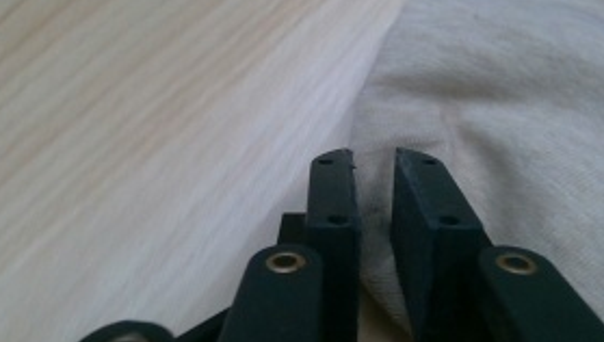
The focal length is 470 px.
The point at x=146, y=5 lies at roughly 15.1cm from the camera.
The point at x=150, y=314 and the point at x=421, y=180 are 7.3cm apart.
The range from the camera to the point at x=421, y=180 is 8.7cm.
